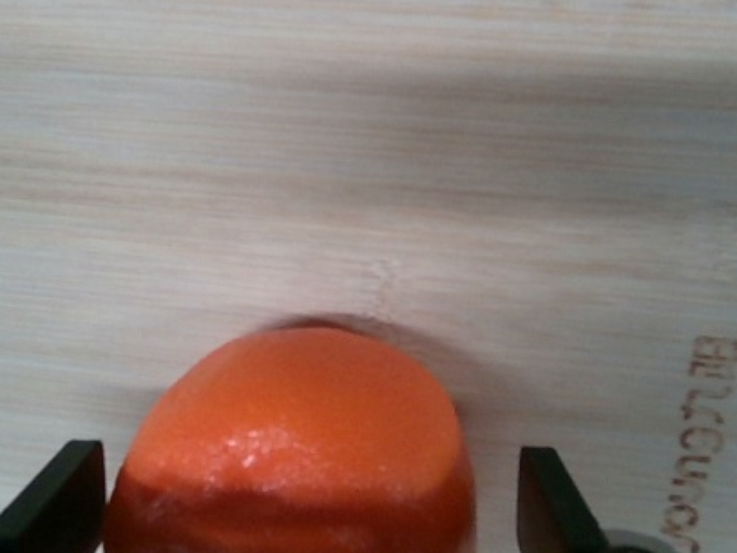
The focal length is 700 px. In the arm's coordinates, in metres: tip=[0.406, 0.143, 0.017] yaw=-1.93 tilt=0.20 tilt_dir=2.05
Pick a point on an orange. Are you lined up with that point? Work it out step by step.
Orange: pixel (292, 510)
Spot straight below the gripper: (312, 485)
Offset right in the image ~ 0.005 m (measured parallel to the ground, though from here the point appears left of the landing spot)
Offset up in the image ~ 0.023 m (measured parallel to the ground, though from here the point appears below the landing spot)
Image right, in the arm's axes = (cos(yaw), sin(yaw)) = (cos(-1.93), sin(-1.93)) = (-0.352, -0.936)
Image up, in the arm's axes = (-sin(yaw), cos(yaw)) = (0.936, -0.352)
Move = offset right * image right + offset up * image up = 0.005 * (-0.352, -0.936) + 0.023 * (0.936, -0.352) = (0.020, -0.013) m
Target = tip + move = (0.406, 0.143) + (0.020, -0.013) = (0.426, 0.130) m
Distance to move = sqrt(0.020**2 + (-0.013)**2) = 0.024 m
Lined up (within 0.02 m)? 0.024 >= 0.02, so no
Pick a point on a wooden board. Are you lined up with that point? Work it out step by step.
Wooden board: pixel (91, 140)
Spot straight below the gripper: (312, 485)
Offset right in the image ~ -0.051 m
Offset up in the image ~ 0.080 m
Image right, in the arm's axes = (cos(yaw), sin(yaw)) = (cos(-1.93), sin(-1.93)) = (-0.352, -0.936)
Image up, in the arm's axes = (-sin(yaw), cos(yaw)) = (0.936, -0.352)
Move = offset right * image right + offset up * image up = -0.051 * (-0.352, -0.936) + 0.080 * (0.936, -0.352) = (0.093, 0.020) m
Target = tip + move = (0.406, 0.143) + (0.093, 0.020) = (0.499, 0.163) m
Distance to move = sqrt(0.093**2 + 0.020**2) = 0.095 m
Lined up (within 0.02 m)? 0.095 >= 0.02, so no
